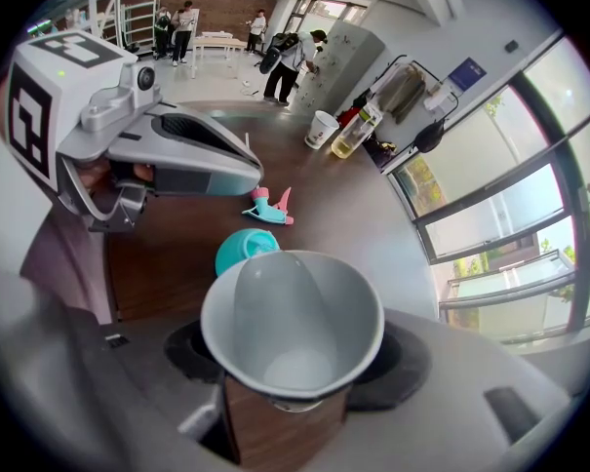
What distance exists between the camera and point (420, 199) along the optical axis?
185.5 cm

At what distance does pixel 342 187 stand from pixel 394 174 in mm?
2482

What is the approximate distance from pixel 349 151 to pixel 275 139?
0.762 feet

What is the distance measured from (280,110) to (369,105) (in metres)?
2.284

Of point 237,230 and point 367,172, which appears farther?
point 367,172

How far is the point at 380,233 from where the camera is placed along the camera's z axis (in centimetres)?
39.0

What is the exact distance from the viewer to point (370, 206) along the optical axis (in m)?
0.407

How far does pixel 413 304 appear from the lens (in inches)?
14.75

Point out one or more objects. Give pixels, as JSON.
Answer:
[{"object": "cup", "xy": [291, 324]}, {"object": "teal container", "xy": [246, 251]}]

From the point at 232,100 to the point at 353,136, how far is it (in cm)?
225.0

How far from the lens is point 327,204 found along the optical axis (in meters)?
0.335

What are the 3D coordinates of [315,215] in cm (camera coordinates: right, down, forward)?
(4.4, -4.5, 31.1)

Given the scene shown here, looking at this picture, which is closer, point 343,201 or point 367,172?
point 343,201

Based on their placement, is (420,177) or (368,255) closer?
(368,255)

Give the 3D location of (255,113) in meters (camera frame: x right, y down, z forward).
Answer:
(-0.517, -1.633, 1.565)

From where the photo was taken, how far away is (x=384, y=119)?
158.7cm

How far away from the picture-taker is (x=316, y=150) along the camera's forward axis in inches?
15.29

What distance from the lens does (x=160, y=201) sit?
7.52 inches
